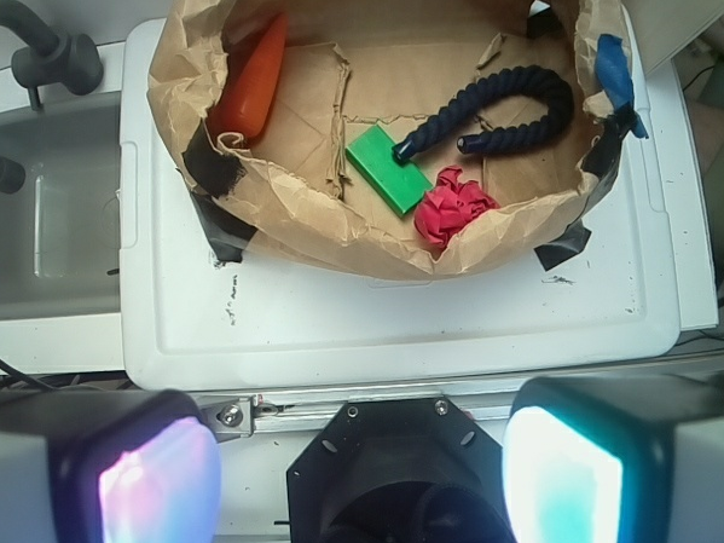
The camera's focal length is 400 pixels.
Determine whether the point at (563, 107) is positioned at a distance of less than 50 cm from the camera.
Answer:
Yes
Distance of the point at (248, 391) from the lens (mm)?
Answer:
~289 mm
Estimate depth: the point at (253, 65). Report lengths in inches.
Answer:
~10.9 in
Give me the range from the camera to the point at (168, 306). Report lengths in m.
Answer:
~0.294 m
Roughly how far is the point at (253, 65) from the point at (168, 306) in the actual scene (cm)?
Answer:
~18.7 cm
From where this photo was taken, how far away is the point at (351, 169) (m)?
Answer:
~0.289 m
